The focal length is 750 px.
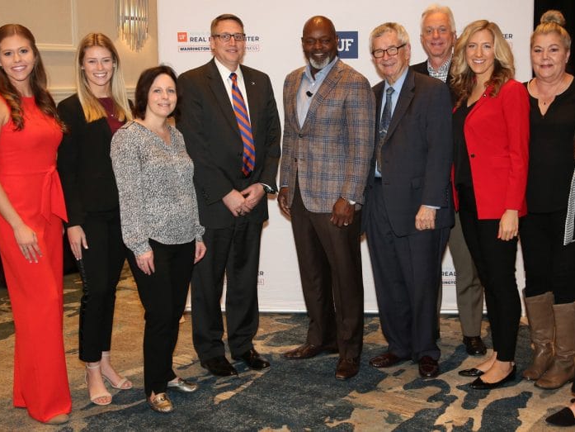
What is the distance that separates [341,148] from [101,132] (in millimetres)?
1156

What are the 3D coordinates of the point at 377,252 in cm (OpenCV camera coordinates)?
(48, 19, 398)

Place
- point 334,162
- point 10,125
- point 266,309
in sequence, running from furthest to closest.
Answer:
point 266,309 → point 334,162 → point 10,125

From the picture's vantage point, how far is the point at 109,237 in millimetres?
3444

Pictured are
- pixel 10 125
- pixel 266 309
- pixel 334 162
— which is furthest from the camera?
pixel 266 309

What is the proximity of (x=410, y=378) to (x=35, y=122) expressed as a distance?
219 centimetres

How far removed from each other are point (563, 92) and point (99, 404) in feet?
8.70

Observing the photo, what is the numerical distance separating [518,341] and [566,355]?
2.32 feet

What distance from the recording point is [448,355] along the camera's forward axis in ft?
13.8

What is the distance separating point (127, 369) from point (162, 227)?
1180 millimetres

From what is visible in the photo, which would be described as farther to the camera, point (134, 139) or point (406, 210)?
point (406, 210)

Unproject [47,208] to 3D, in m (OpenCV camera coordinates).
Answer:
(-1.04, -0.03, 3.29)

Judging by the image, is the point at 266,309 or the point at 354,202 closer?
the point at 354,202

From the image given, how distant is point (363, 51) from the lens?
4799 mm

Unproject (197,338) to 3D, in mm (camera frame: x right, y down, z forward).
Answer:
(-477, 650, 4005)

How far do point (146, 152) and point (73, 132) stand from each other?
0.39 m

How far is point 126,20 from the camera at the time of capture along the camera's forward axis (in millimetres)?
7572

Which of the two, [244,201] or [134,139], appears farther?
[244,201]

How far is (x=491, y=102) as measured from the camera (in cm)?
345

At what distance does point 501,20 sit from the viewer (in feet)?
15.3

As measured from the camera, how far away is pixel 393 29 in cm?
365

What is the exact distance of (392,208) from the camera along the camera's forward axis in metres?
3.77

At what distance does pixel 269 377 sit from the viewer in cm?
390
